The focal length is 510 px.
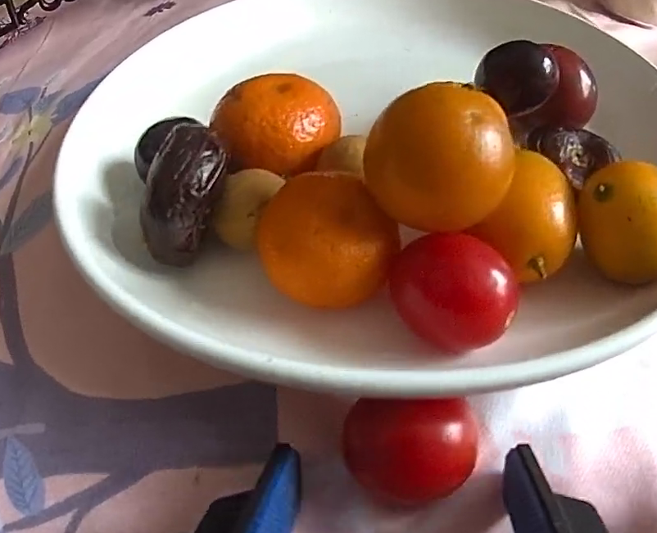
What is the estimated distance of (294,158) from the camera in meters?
0.159

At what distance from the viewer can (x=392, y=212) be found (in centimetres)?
12.1

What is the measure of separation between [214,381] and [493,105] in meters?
0.106

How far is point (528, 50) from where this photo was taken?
0.156 meters

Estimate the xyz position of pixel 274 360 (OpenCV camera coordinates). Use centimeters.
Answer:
(-1.1, 1.9, 10.0)

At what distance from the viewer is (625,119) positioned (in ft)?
0.632

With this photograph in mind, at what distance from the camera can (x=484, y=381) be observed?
9.4 centimetres

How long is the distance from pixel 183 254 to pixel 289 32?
166 mm

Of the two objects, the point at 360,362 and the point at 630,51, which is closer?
the point at 360,362

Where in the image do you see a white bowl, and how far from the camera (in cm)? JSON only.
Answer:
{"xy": [318, 26], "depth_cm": 25.5}

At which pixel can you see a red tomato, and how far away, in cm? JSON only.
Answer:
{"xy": [453, 290], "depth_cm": 11.4}

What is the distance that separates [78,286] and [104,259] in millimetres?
49

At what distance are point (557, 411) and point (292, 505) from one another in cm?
7.7

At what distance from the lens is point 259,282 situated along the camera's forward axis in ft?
0.496

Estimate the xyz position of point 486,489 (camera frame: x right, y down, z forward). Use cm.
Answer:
(4.0, 5.7, 11.5)

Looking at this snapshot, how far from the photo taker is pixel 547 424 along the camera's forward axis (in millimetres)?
124

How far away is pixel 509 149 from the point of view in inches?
4.42

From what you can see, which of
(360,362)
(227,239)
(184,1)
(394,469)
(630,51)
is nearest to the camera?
(394,469)

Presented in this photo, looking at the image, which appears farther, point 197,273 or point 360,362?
point 197,273
